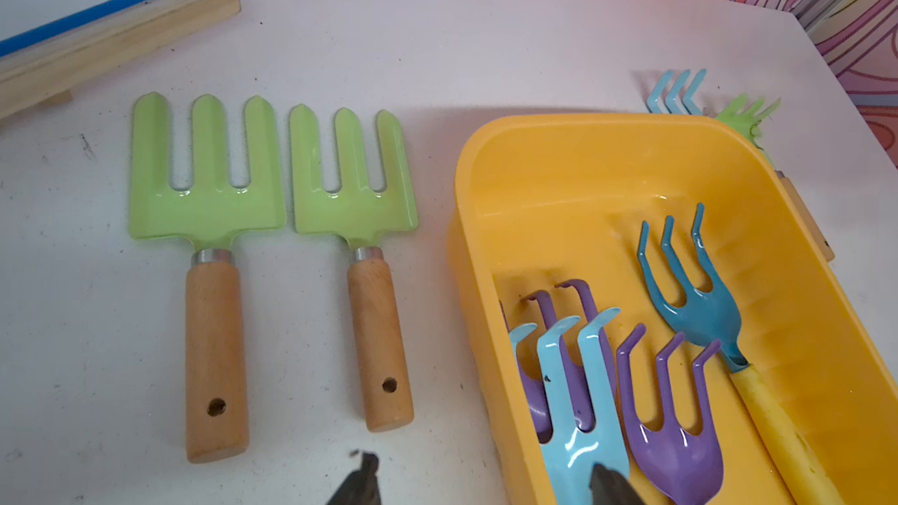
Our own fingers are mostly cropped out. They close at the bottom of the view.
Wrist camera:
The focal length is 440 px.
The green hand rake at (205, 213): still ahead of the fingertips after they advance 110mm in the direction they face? yes
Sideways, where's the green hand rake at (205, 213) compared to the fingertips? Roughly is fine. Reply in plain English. Relative to the jaws, the side-to-side position of the green hand rake at (205, 213) is 140mm left.
